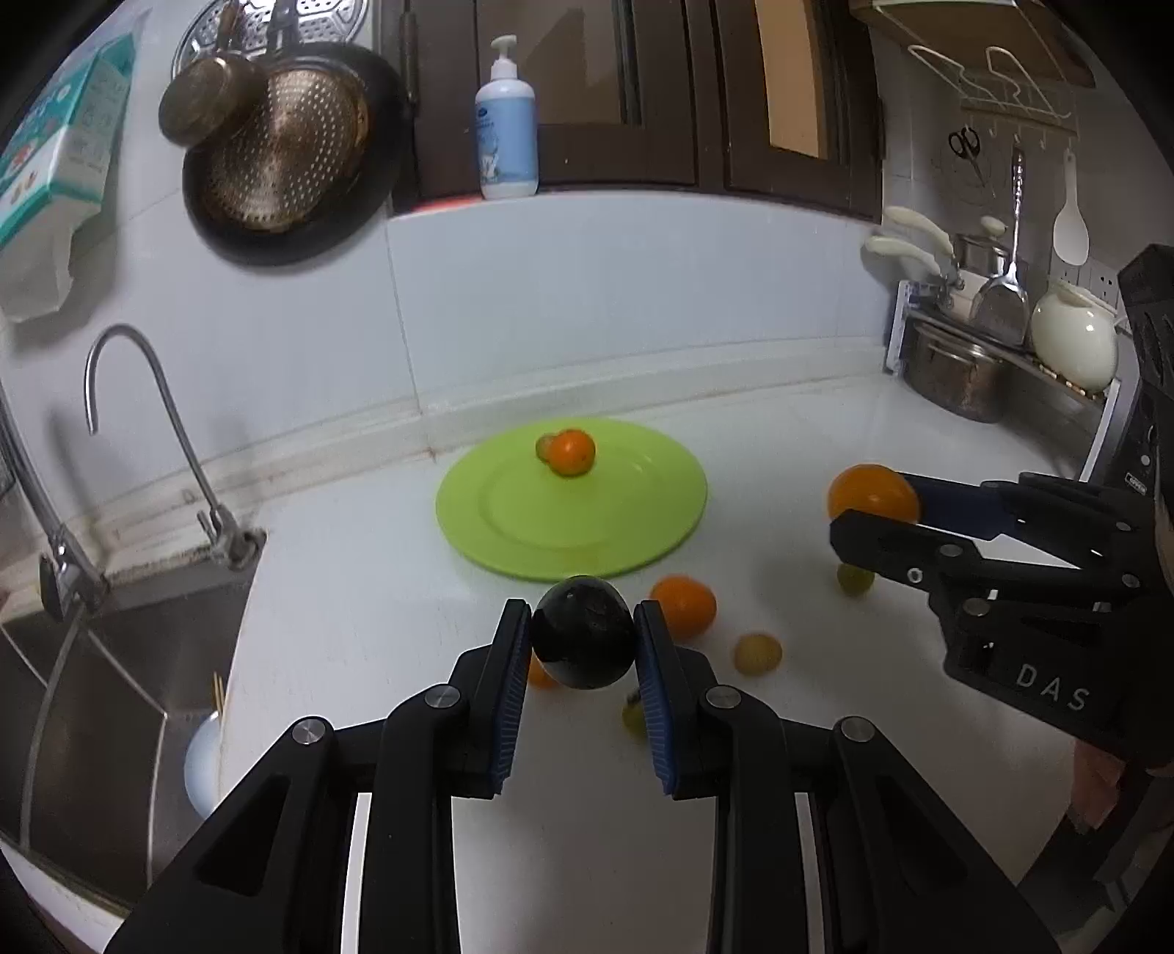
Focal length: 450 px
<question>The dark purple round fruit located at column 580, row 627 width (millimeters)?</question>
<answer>26 millimeters.</answer>
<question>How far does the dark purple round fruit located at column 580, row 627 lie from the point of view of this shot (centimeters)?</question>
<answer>10.6 centimeters.</answer>
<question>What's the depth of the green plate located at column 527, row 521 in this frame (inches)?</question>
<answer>13.7 inches.</answer>
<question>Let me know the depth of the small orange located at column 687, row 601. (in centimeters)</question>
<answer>23.9 centimeters.</answer>
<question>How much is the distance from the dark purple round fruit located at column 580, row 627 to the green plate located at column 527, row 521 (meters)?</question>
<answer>0.247 meters.</answer>
